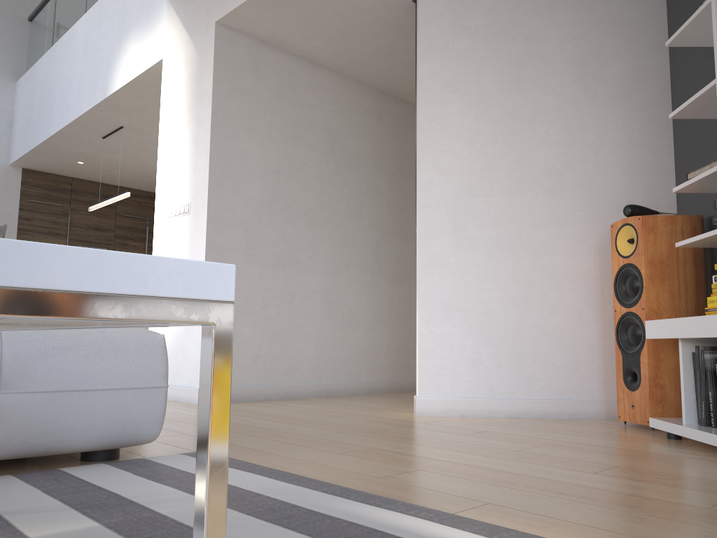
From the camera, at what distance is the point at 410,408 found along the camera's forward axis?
12.2 ft

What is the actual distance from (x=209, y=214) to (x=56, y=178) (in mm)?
4983

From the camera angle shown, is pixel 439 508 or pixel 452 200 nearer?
pixel 439 508

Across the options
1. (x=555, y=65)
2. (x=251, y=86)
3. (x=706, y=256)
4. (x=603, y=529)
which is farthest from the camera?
(x=251, y=86)

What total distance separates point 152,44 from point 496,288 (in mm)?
3313

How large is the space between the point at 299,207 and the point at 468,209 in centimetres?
148

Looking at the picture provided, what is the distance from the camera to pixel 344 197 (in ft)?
15.9

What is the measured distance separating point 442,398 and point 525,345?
54 centimetres

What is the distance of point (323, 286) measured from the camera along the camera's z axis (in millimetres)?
4612

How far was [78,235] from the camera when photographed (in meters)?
8.10

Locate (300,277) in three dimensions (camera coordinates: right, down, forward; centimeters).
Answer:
(-42, 6, 446)

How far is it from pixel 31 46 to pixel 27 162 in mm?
1502

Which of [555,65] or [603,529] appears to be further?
[555,65]

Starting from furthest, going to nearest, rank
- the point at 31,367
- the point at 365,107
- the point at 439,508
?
1. the point at 365,107
2. the point at 31,367
3. the point at 439,508

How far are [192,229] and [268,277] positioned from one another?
60 cm

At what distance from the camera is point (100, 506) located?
1388mm

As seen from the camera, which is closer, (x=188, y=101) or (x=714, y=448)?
(x=714, y=448)

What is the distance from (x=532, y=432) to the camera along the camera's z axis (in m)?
2.76

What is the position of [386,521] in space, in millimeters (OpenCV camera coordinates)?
(57, 524, 1289)

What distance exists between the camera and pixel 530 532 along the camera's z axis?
1271 millimetres

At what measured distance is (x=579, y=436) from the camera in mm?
2670

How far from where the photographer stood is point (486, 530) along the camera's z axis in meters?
1.23

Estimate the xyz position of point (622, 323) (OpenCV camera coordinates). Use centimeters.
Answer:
(130, 27, 307)
